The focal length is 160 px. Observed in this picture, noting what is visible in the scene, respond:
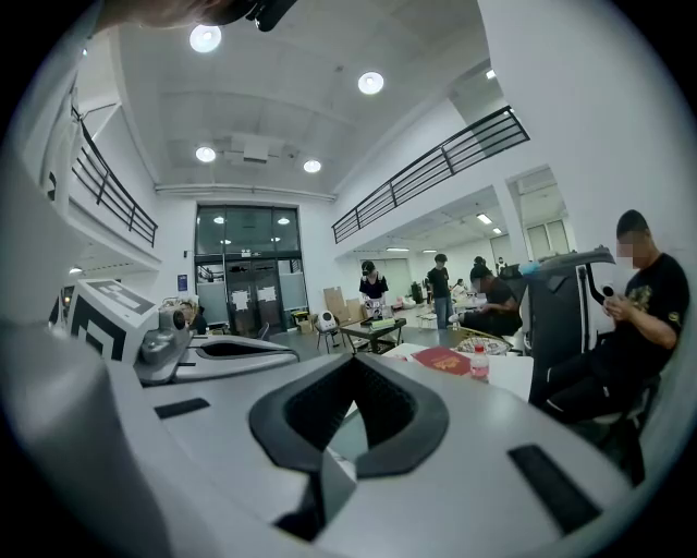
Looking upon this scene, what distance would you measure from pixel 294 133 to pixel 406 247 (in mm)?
5410

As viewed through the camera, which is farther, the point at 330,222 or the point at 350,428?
the point at 330,222

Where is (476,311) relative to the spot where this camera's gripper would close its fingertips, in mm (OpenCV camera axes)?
(1375, 337, 1436)

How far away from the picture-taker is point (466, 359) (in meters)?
0.529

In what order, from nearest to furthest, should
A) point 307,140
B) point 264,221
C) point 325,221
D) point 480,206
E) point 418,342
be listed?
point 418,342, point 480,206, point 307,140, point 264,221, point 325,221

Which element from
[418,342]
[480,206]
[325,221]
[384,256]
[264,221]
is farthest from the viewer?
[384,256]

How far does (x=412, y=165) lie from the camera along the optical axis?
10.687ft

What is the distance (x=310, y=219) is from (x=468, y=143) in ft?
17.589

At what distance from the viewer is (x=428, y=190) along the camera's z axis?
296.6cm

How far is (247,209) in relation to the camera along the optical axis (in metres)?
5.057

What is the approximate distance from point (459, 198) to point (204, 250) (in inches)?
270.79

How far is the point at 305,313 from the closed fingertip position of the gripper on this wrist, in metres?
5.747

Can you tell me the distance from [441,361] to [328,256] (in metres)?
5.832

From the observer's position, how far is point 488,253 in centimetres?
506.1

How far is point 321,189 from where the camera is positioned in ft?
20.054

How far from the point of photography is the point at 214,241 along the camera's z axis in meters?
4.360

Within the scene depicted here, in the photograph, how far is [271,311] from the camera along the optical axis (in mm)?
5022

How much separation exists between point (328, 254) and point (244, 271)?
9.904 feet

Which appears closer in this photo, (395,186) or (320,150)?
(395,186)

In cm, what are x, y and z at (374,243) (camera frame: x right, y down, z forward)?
(68.5, -102.5, 512.1)

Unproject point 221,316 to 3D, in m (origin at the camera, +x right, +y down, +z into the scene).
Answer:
(-4.011, 1.251, 4.178)

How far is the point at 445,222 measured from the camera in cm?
401.7

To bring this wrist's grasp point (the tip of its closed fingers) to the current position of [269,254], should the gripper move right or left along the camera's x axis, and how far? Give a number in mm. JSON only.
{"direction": "left", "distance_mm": 2824}

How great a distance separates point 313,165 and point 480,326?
218.89 inches

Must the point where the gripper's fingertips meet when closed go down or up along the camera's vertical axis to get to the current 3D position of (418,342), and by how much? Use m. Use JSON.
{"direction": "down", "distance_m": 1.170}

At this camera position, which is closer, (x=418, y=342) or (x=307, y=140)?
(x=418, y=342)

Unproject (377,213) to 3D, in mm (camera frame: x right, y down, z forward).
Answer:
(696, -1758, 4400)
